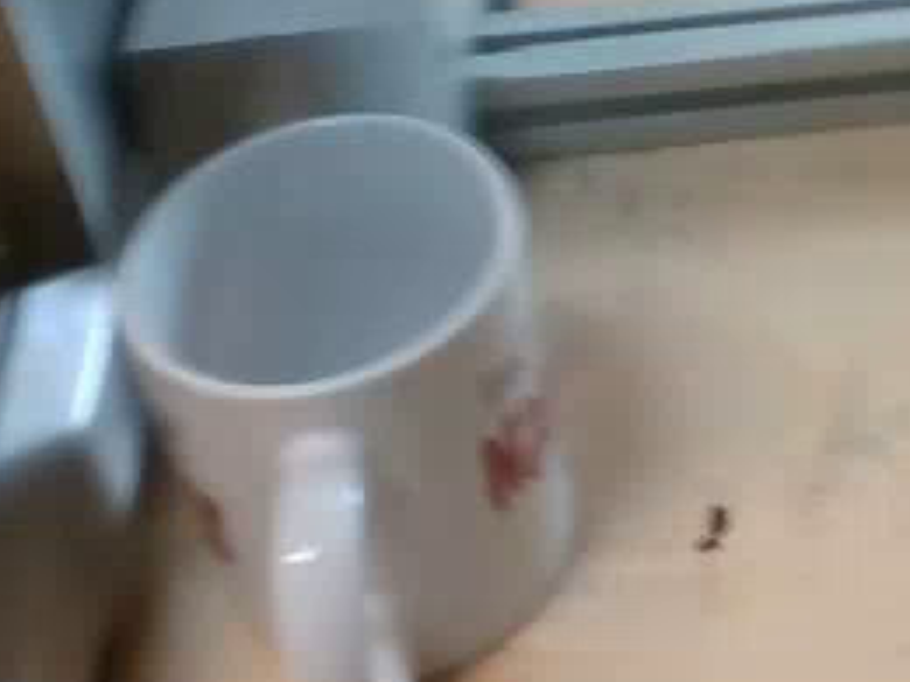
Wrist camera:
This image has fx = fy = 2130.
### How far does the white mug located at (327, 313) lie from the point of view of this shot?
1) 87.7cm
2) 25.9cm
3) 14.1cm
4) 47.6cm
4

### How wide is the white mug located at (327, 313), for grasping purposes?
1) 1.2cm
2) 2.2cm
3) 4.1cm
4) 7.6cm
4

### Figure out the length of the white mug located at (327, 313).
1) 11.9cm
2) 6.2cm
1

